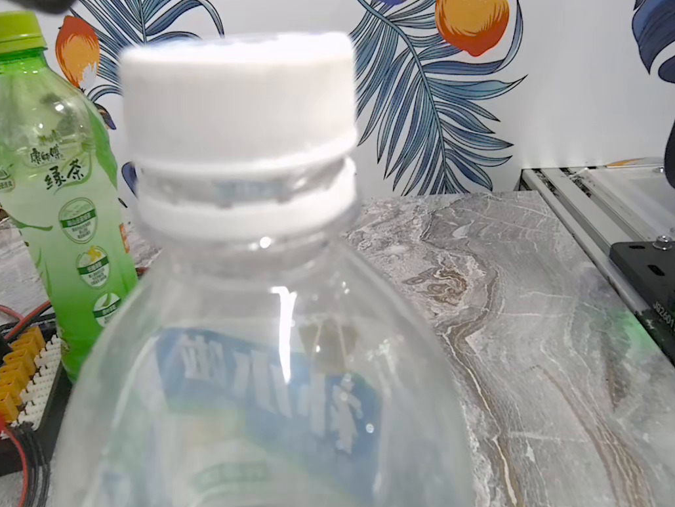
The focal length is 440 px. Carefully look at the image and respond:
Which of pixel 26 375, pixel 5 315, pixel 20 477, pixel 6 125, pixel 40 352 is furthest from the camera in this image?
pixel 5 315

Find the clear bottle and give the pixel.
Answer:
(263, 429)

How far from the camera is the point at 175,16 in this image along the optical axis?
553 mm

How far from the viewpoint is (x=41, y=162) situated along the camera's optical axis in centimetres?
20.7

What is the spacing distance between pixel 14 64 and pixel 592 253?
444 millimetres

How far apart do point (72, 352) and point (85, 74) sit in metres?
0.491

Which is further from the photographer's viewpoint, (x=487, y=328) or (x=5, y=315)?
(x=5, y=315)

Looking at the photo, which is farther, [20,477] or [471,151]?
[471,151]

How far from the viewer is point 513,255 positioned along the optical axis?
16.61 inches

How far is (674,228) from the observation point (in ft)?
1.409

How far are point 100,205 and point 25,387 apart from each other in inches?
5.15

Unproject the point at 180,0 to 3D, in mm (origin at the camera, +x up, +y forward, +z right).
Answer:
(302, 544, -203)

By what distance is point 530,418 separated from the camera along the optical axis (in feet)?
0.868

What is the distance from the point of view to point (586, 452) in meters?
0.246

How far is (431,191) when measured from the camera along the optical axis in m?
0.623

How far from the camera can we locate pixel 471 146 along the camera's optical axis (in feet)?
1.948

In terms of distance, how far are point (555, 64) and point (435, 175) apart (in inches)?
6.76

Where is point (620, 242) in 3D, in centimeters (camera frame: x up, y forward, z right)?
(0.9, 42.8, 24.5)
